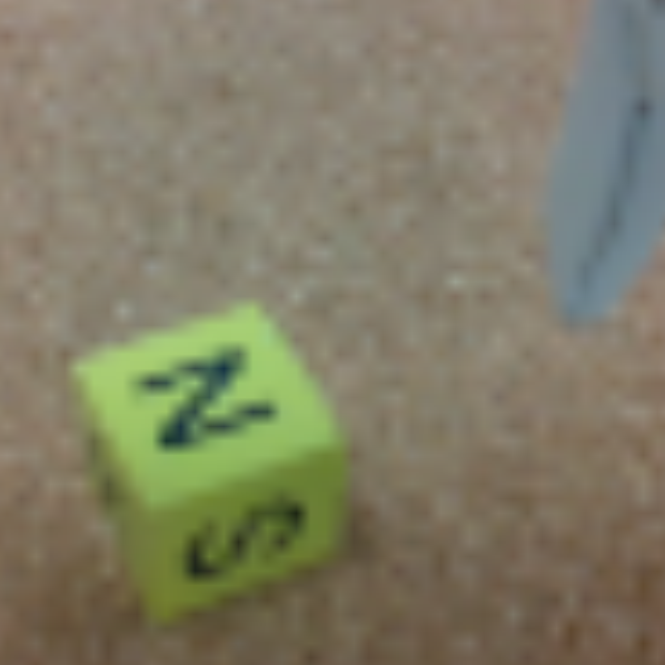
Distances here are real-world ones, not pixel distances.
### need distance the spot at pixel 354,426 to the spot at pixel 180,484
2.4 inches

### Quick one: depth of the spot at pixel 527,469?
11.4 inches

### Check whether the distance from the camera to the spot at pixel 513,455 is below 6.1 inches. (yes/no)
No

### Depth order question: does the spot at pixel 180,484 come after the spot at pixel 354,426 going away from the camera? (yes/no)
No

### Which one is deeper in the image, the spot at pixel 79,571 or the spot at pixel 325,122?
The spot at pixel 325,122

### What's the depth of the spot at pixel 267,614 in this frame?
10.5 inches

